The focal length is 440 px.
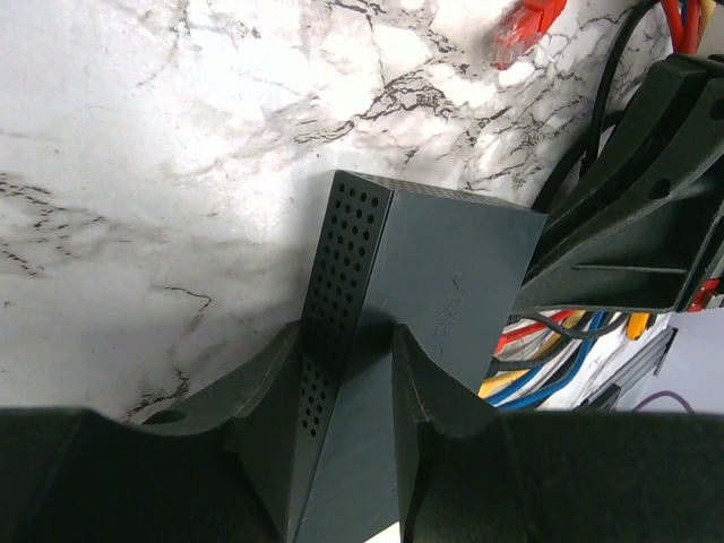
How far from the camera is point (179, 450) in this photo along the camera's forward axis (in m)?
0.052

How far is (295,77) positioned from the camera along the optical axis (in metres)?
0.115

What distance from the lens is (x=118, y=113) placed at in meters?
0.092

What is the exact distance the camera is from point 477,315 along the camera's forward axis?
0.183 metres

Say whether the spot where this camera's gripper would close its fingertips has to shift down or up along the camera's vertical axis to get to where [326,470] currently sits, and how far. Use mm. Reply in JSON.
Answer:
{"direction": "down", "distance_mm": 49}

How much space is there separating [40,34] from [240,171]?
0.048m

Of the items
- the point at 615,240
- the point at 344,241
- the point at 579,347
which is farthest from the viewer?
the point at 579,347

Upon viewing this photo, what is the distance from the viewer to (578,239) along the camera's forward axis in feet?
0.625

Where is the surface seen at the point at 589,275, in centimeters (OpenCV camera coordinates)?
(10.4, -0.1, 20.5)

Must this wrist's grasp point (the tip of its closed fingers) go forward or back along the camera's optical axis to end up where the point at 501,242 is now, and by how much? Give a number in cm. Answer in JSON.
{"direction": "forward", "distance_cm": 2.3}

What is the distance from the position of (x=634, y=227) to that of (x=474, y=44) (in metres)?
0.103

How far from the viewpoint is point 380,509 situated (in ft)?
0.647

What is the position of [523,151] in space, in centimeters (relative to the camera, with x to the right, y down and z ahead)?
(7.2, -5.8, 20.3)

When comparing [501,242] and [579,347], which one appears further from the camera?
[579,347]

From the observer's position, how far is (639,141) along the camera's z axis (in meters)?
0.189

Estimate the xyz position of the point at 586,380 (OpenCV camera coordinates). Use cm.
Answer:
(23.2, 10.9, 46.3)

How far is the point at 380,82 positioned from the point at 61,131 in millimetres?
86

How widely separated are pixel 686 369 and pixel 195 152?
808mm

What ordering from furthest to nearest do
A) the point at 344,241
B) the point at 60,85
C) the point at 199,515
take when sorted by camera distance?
the point at 344,241 > the point at 60,85 > the point at 199,515

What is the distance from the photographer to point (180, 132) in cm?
10.2

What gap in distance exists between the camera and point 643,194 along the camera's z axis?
17.6 centimetres

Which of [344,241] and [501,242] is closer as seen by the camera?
[344,241]

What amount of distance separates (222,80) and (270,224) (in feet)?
0.133

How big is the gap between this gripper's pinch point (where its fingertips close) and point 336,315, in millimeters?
12

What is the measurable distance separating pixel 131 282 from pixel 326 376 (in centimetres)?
6.5

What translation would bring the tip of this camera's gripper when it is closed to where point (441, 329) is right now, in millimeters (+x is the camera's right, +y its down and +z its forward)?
(36, 1, 20)

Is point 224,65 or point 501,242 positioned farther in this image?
point 501,242
